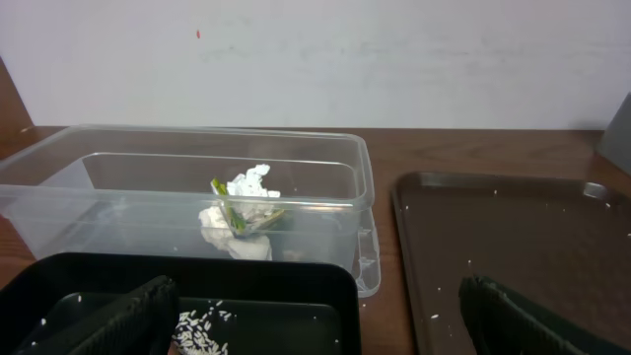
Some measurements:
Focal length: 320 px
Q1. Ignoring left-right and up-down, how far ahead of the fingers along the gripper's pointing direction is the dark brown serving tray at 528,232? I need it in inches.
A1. 9 in

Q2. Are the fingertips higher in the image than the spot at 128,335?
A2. Yes

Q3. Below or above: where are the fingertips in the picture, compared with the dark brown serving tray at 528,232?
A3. Below

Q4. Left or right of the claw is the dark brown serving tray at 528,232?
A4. Right

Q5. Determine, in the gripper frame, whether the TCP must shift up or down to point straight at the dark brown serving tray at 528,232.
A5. Down

